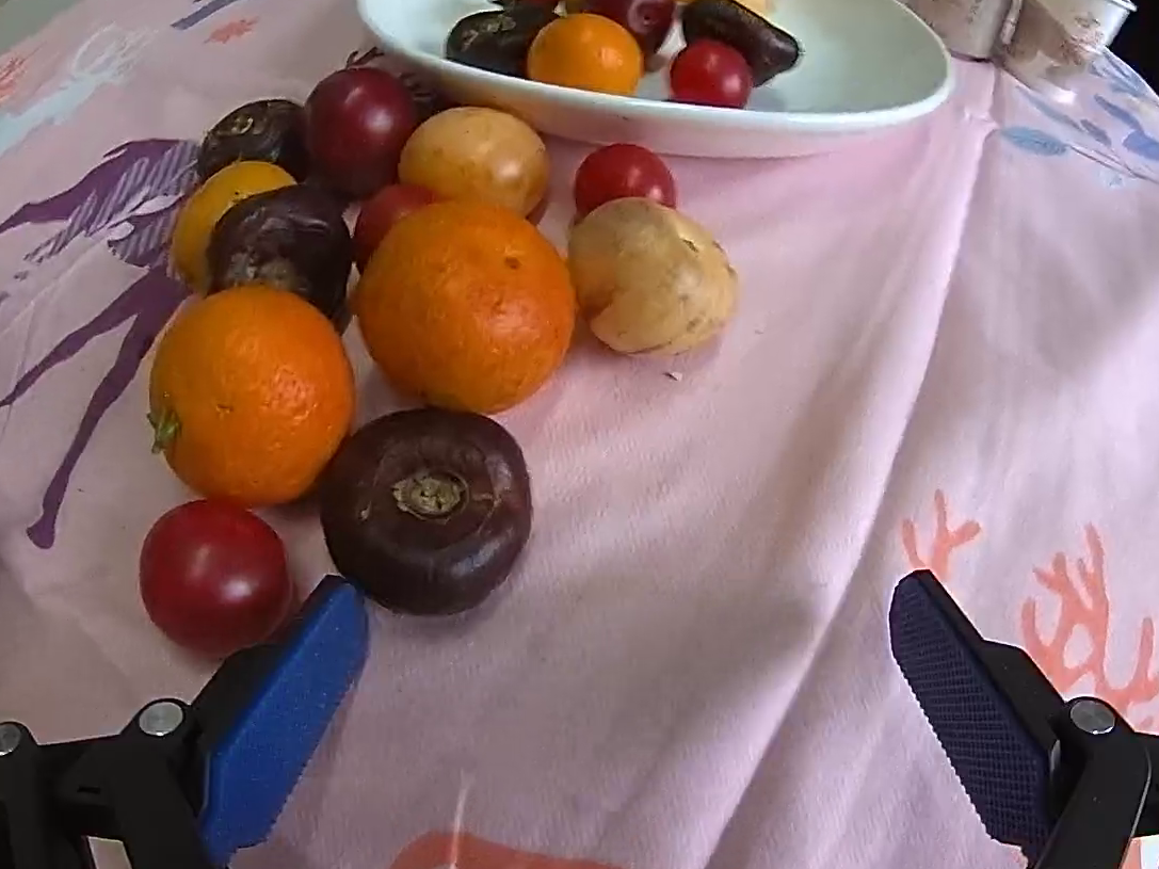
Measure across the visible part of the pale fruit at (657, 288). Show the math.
Actual size ~ 3.6 cm
Endpoints: (632, 198), (675, 350)
Size in pixels = sqrt((675 - 632)**2 + (350 - 198)**2) = 158 px
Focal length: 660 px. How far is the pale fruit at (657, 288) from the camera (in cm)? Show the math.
Depth = focal length * actual size / size in pixels = 660 * 3.6 / 158 = 15.0 cm
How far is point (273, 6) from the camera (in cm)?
28.4
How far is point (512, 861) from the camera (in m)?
0.091
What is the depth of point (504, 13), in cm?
21.5
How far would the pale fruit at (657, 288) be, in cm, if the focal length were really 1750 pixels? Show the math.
Depth = focal length * actual size / size in pixels = 1750 * 3.6 / 158 = 39.9 cm
